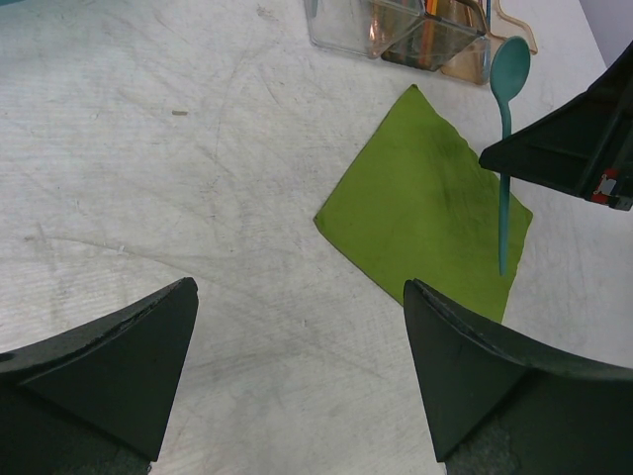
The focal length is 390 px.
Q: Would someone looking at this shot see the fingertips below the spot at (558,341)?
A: No.
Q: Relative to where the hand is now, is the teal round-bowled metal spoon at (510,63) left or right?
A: Easy: right.
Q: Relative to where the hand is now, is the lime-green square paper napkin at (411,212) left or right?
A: Easy: right.
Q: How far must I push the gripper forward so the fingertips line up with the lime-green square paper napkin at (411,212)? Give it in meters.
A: Close to 0.160 meters.
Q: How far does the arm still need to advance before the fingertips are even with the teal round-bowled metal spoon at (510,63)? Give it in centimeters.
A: Roughly 20.7 centimeters ahead of the tips.
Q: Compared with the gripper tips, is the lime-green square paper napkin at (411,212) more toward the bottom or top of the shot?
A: The lime-green square paper napkin at (411,212) is closer to the top edge than the gripper tips.
